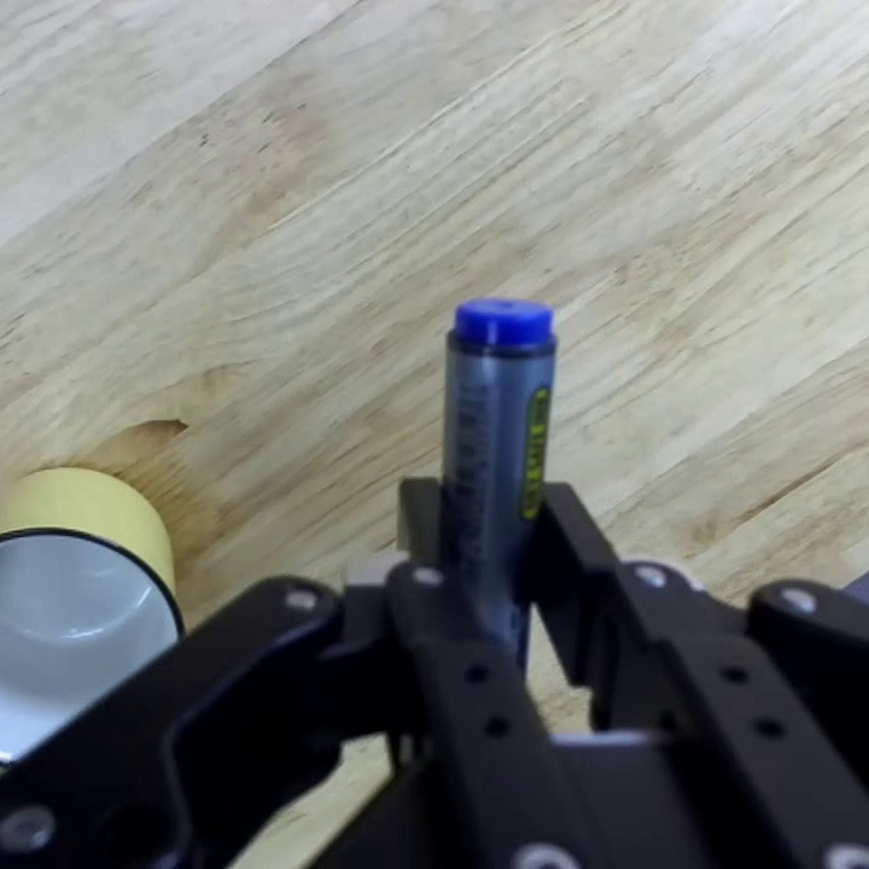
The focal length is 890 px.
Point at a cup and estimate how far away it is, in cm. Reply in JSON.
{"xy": [100, 512], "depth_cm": 33.0}
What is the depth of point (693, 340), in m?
0.417
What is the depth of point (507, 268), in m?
0.390
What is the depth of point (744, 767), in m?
0.082
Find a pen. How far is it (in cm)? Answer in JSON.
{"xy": [500, 409], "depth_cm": 14.9}
